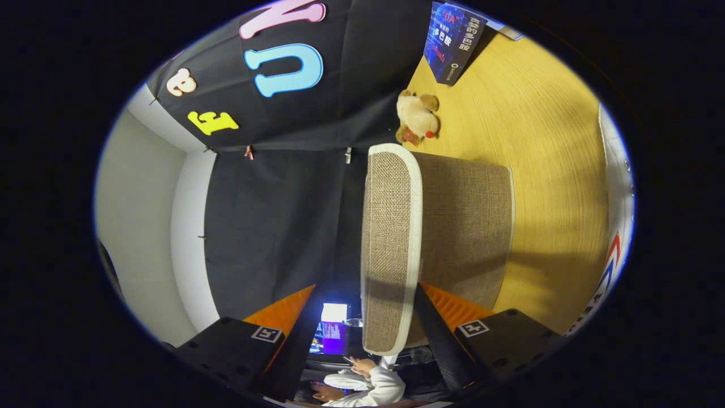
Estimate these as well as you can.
Tell me the distance between the camera and the surface at [499, 292]. In mm, please. Number only.
190
Which one is more in the foreground, the surface at [306, 228] or the surface at [402, 229]?
surface at [402, 229]
Taking the surface at [397, 212] as the reference, how far behind it is the surface at [235, 204] in depth? In mm, please. Number only.
888
What's the camera depth reading for the surface at [348, 280]? In mm, please. Number only.
1015
How far is the surface at [460, 126] located from the surface at [348, 280]? In mm, please. Number only.
1013
What is the depth value of the surface at [460, 126]? In mm, please. Number only.
300
Please determine how far apart the surface at [402, 229] and the surface at [306, 228] are. In mm, please. Number only.
983
